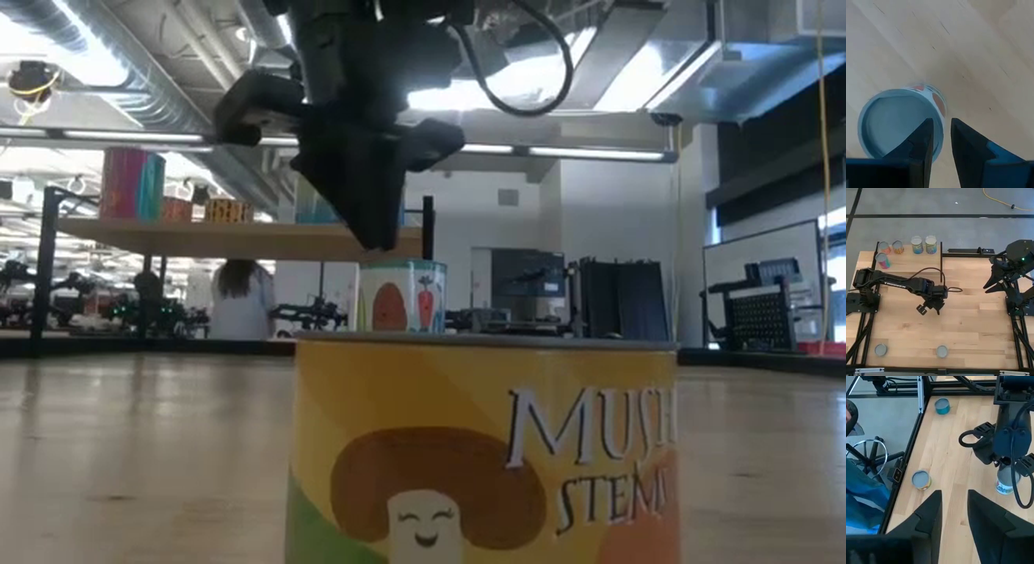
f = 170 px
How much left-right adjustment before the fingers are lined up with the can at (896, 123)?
Left 31 mm.
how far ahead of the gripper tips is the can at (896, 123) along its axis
16 mm.
